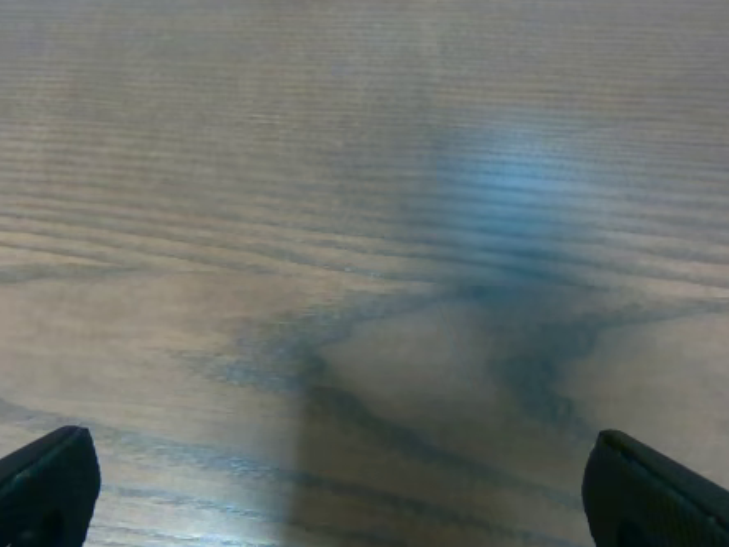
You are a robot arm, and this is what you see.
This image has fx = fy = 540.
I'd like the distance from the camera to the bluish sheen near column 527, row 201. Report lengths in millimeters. 223 millimeters
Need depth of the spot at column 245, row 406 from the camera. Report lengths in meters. 0.194 meters
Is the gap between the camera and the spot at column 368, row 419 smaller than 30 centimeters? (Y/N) Y
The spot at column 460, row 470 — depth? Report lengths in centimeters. 18.3 centimeters
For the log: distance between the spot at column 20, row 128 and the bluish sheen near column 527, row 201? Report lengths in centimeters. 24.2 centimeters
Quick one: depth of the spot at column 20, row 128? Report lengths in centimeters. 25.1 centimeters
